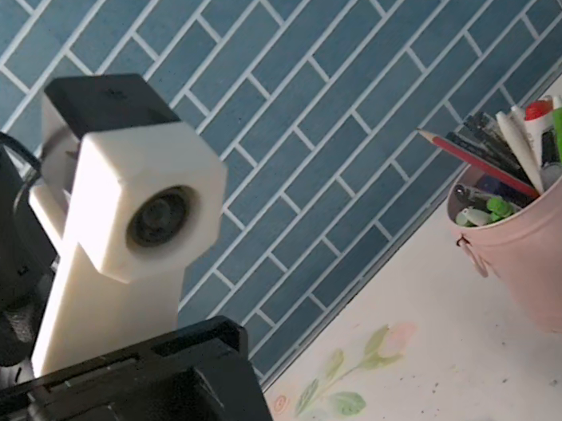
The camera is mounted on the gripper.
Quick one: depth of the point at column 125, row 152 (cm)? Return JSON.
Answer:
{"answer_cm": 13}
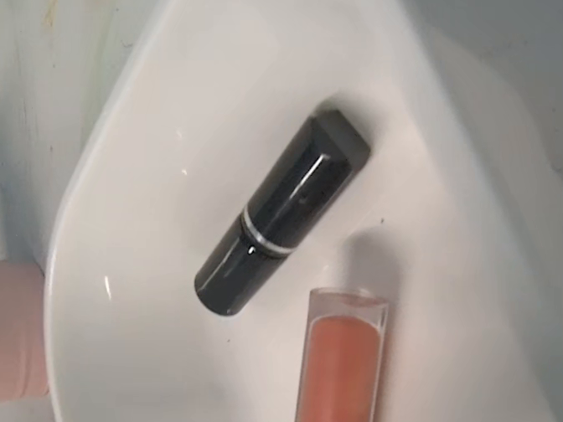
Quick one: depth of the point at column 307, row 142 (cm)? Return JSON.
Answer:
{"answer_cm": 15}
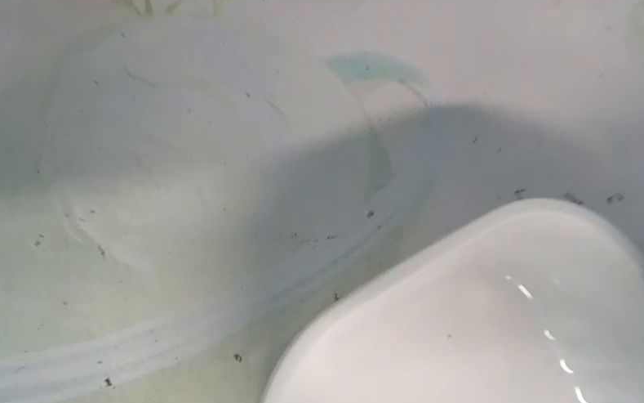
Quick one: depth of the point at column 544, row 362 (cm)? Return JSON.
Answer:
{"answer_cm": 27}
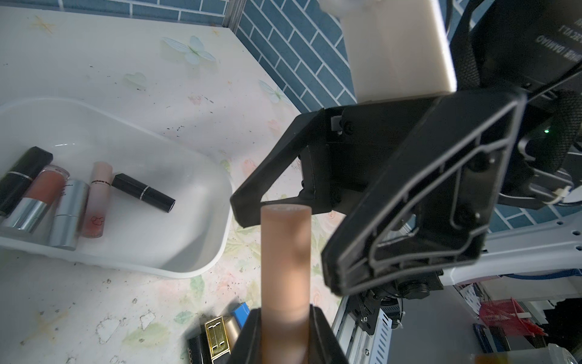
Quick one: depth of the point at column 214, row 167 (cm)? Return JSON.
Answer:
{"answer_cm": 30}
